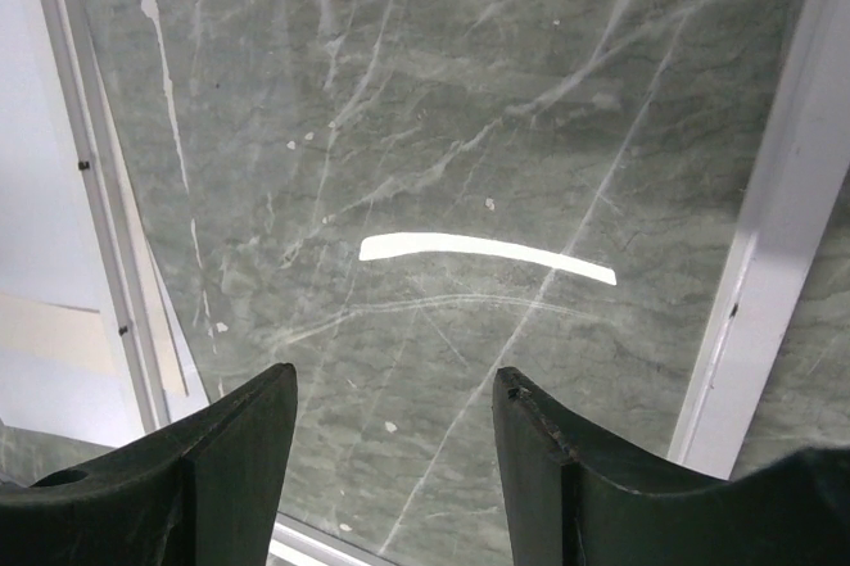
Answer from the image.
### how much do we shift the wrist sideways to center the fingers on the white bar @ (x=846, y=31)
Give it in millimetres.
right by 122

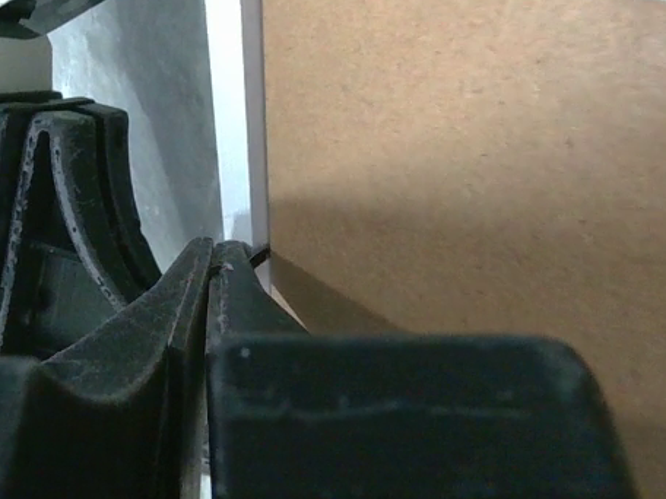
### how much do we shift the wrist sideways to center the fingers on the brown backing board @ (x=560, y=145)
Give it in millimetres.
right by 40

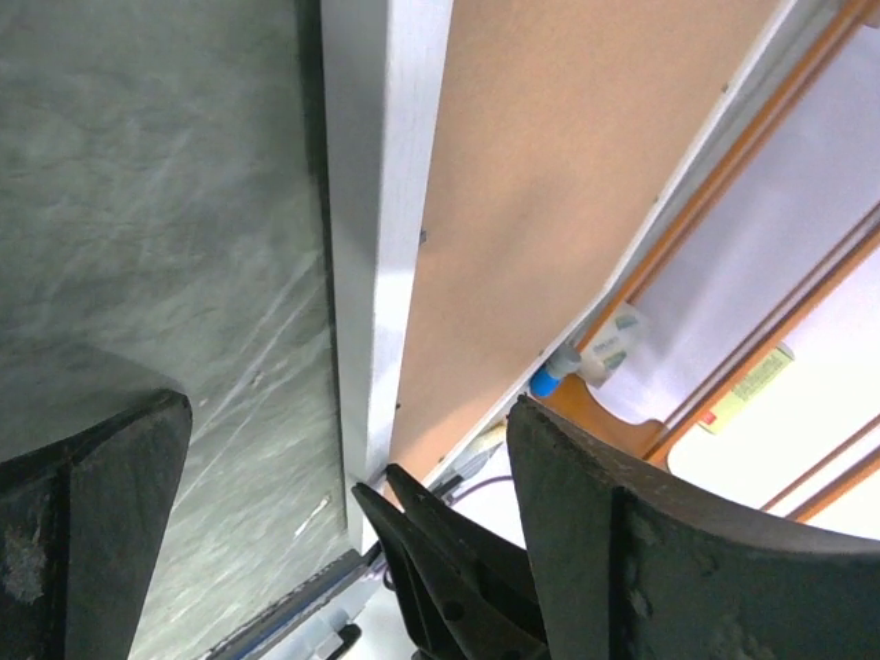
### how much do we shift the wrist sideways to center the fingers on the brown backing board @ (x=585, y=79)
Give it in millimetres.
right by 82

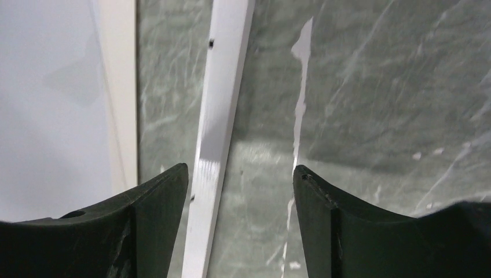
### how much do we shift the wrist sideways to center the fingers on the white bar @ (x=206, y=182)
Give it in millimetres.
left by 26

